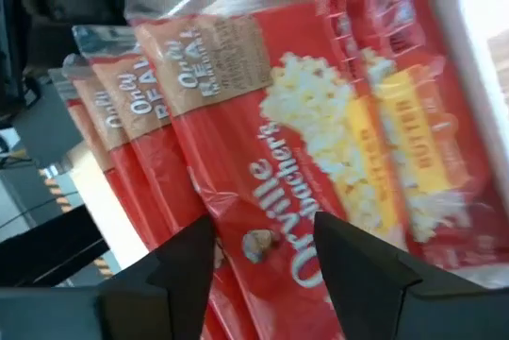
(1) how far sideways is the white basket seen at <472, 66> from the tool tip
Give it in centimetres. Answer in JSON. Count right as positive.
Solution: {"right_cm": 11.2}
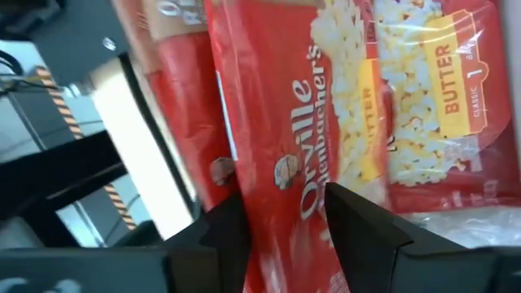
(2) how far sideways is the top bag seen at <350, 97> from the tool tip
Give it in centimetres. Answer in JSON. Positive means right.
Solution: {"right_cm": 3.5}
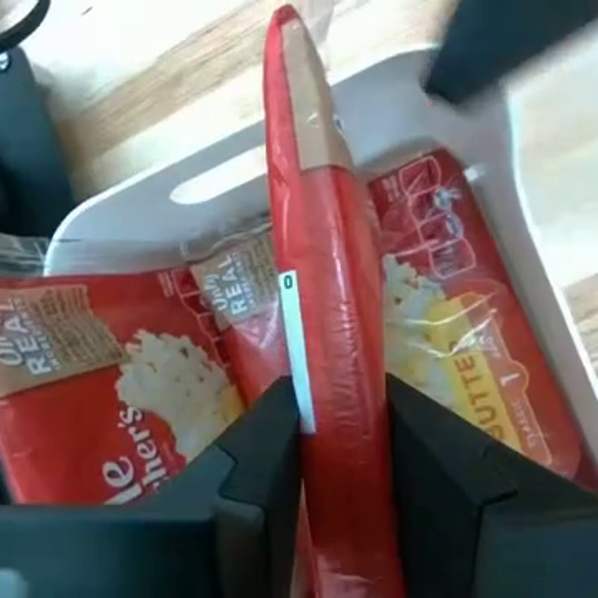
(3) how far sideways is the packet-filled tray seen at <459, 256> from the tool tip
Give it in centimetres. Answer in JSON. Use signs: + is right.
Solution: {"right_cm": 5.1}
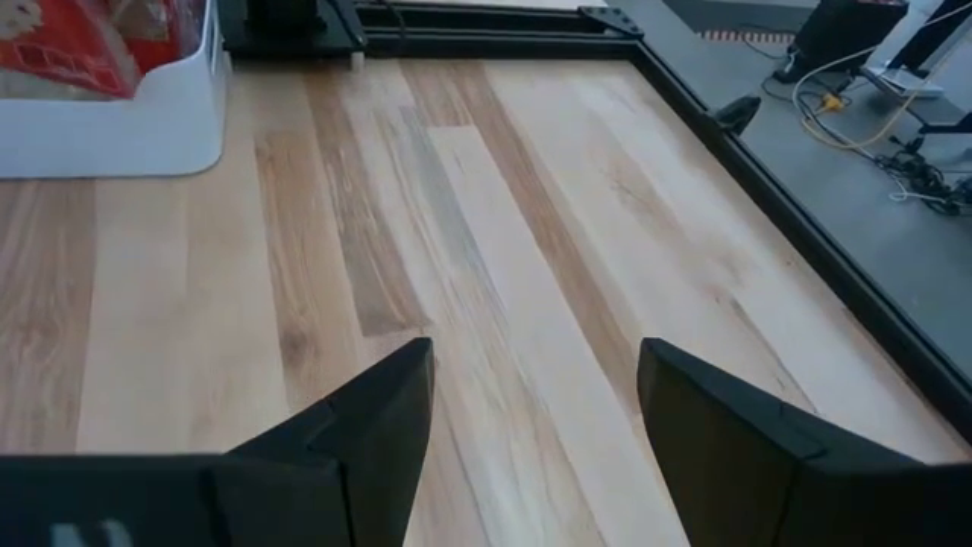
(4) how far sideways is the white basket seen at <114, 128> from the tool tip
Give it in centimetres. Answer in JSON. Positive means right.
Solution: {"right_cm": -23.1}
